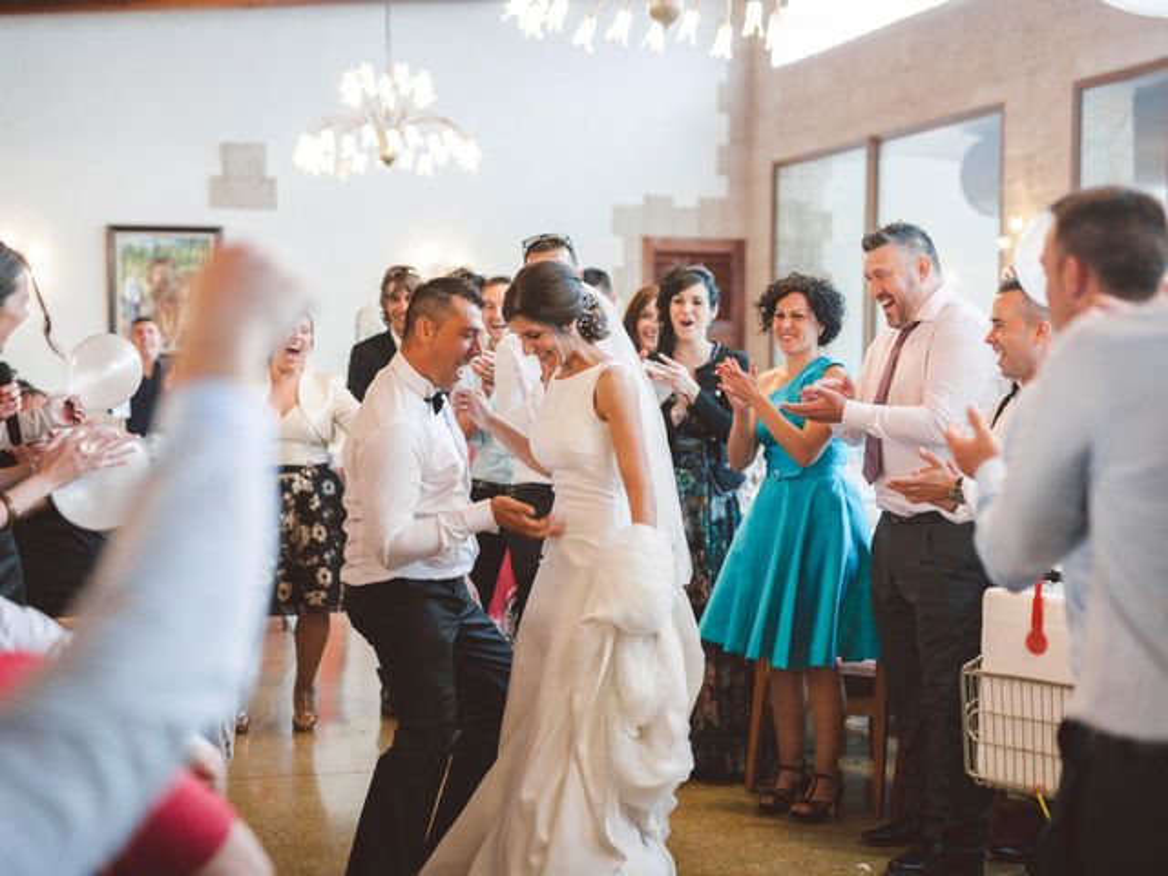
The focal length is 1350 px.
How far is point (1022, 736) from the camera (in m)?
3.035
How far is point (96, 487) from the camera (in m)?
3.193
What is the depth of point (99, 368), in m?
3.957
